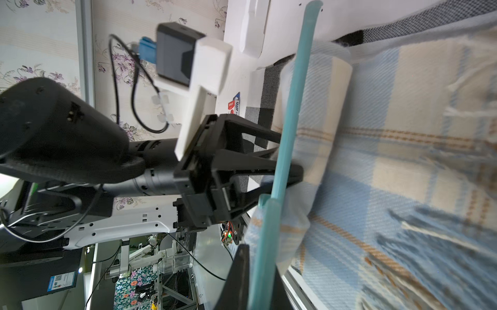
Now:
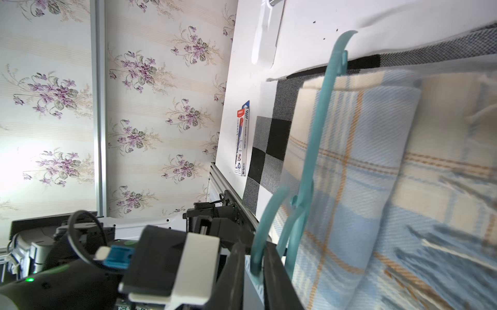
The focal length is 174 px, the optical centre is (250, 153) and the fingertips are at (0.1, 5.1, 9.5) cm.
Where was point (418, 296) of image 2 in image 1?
[397, 283]
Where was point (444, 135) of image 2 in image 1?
[424, 108]
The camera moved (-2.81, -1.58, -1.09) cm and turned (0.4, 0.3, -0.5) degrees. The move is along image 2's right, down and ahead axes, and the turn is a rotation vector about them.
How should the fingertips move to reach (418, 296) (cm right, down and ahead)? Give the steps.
In image 1: (397, 283)
Lens distortion: small
With the camera's turn undone = (397, 283) rotated by (-0.4, -0.3, 0.5) degrees = (395, 286)
Disparity in x = 395 - 418 = -23 px
Pixels from centre = 395 - 250 = 145 px
Depth = (focal length · move right - pixels from centre · move ahead) / disparity = (174 · (-2.81) - 145 · (-1.09)) / (-23) = (-488.94 - (-158.05)) / (-23) = -330.89 / (-23) = 14.4 cm
Right of the camera ≈ 13.9 cm
Down from the camera ≈ 11.0 cm
From the fingertips = (right, down, depth) - fingertips = (13.9, 11.0, 14.4) - (0.1, 5.1, 9.5) = (13.8, 5.9, 4.9) cm
Between the fingers? no
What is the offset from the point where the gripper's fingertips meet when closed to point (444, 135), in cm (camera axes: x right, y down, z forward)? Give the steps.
In image 1: (424, 108)
Lens distortion: small
With the camera's turn undone = (424, 108) rotated by (-0.4, -0.3, 0.5) degrees = (422, 111)
Disparity in y = 111 - 135 = -24 px
Pixels from centre = 111 - 153 = -42 px
Depth = (focal length · move down - pixels from centre · move ahead) / disparity = (174 · (-1.58) - (-42) · (-1.09)) / (-24) = (-274.92 - 45.78) / (-24) = -320.7 / (-24) = 13.4 cm
Right of the camera = (x - centre x) · depth / focal length = (444 - 250) · 13.4 / 174 = 14.9 cm
Down from the camera = (y - centre y) · depth / focal length = (135 - 153) · 13.4 / 174 = -1.4 cm
From the fingertips = (right, down, depth) - fingertips = (14.9, -1.4, 13.4) - (0.1, 5.1, 9.5) = (14.8, -6.5, 3.9) cm
Between the fingers? no
